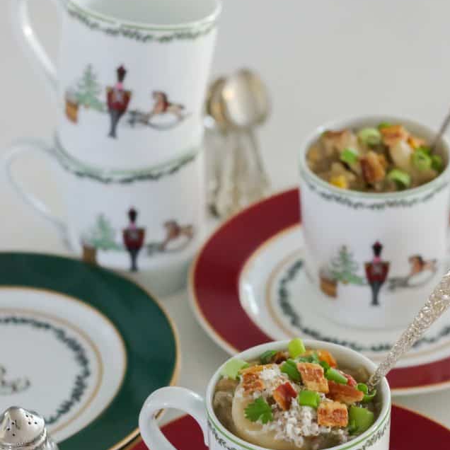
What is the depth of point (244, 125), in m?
0.990
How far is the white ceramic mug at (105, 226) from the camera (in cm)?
88.4
